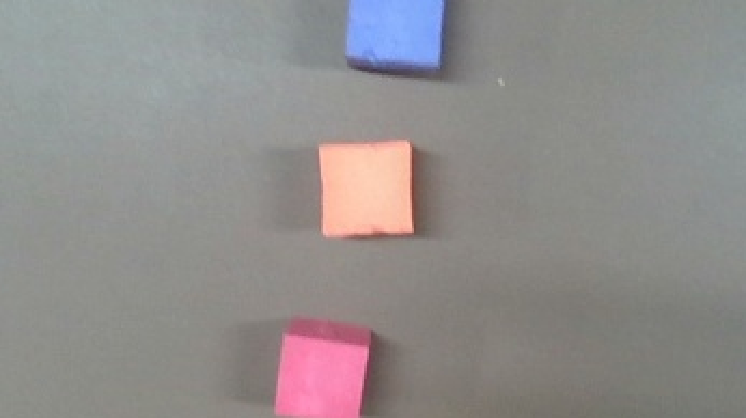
If a scanner read this picture from top to bottom, which of the purple-blue cube seen at (x=399, y=16) or the orange block seen at (x=369, y=188) would get scanned first? The purple-blue cube.
Scanning the photo from top to bottom, do you reach the purple-blue cube seen at (x=399, y=16) after the pinkish-red cube seen at (x=326, y=373)? No.
